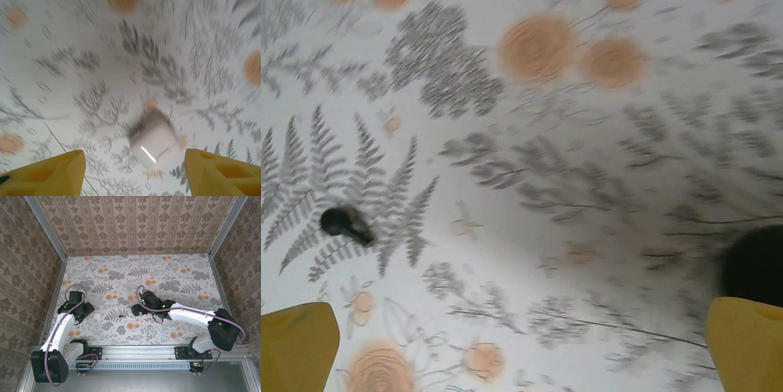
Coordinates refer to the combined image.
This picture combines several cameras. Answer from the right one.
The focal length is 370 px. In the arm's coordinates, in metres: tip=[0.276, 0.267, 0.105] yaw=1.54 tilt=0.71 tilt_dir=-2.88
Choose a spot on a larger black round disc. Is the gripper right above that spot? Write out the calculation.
Larger black round disc: pixel (772, 267)
Where the gripper would land: (566, 293)
Gap right in the picture ≈ 0.084 m
Gap up in the picture ≈ 0.011 m
Picture right, in the arm's axes = (cos(yaw), sin(yaw)) = (cos(1.54), sin(1.54)) = (0.031, 1.000)
Picture up, in the arm's axes = (-sin(yaw), cos(yaw)) = (-1.000, 0.031)
Move = gap right · picture right + gap up · picture up = 0.084 · (0.031, 1.000) + 0.011 · (-1.000, 0.031) = (-0.008, 0.084) m
Target = tip + move = (0.276, 0.267) + (-0.008, 0.084) = (0.268, 0.351) m
Length of the move = √((-0.008)² + 0.084²) = 0.084 m
Lined up (within 0.02 m)? 0.084 ≥ 0.02, so no
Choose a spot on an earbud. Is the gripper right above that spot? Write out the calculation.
Earbud: pixel (345, 224)
Where the gripper would land: (566, 293)
Gap right in the picture ≈ -0.117 m
Gap up in the picture ≈ 0.036 m
Picture right, in the arm's axes = (cos(yaw), sin(yaw)) = (cos(1.54), sin(1.54)) = (0.031, 1.000)
Picture up, in the arm's axes = (-sin(yaw), cos(yaw)) = (-1.000, 0.031)
Move = gap right · picture right + gap up · picture up = -0.117 · (0.031, 1.000) + 0.036 · (-1.000, 0.031) = (-0.040, -0.116) m
Target = tip + move = (0.276, 0.267) + (-0.040, -0.116) = (0.236, 0.151) m
Length of the move = √((-0.040)² + (-0.116)²) = 0.123 m
Lined up (within 0.02 m)? 0.123 ≥ 0.02, so no
